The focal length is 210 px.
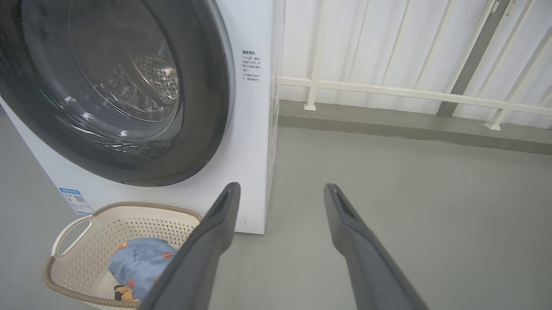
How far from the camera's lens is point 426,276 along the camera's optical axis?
0.57m

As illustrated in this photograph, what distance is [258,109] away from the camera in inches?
15.62

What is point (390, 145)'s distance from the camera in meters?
1.15

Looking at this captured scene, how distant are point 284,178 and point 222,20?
2.045 ft

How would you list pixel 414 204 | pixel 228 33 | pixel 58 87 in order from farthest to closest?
pixel 414 204, pixel 58 87, pixel 228 33

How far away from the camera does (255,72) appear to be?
359mm

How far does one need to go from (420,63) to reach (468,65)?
0.28 meters

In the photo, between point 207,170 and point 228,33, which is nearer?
point 228,33

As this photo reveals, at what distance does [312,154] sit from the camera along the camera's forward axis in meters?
1.04

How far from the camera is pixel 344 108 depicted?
1.36 m

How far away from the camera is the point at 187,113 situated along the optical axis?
37.9 centimetres

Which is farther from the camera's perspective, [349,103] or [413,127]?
[349,103]

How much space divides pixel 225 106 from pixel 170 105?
18.3 centimetres

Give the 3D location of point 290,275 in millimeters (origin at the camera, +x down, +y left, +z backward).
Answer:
(274, -40, -560)

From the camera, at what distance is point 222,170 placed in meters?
0.49

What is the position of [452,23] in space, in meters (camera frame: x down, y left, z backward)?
(-0.760, -0.898, -1.025)

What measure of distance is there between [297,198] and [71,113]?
2.176ft

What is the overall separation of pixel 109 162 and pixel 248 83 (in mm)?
350

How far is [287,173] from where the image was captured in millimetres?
906

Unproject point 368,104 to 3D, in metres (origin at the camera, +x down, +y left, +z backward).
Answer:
(-0.458, -0.628, -1.417)

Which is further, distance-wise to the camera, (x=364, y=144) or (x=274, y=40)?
(x=364, y=144)

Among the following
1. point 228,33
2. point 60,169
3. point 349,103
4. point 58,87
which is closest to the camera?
point 228,33

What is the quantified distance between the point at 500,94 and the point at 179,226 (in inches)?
68.36
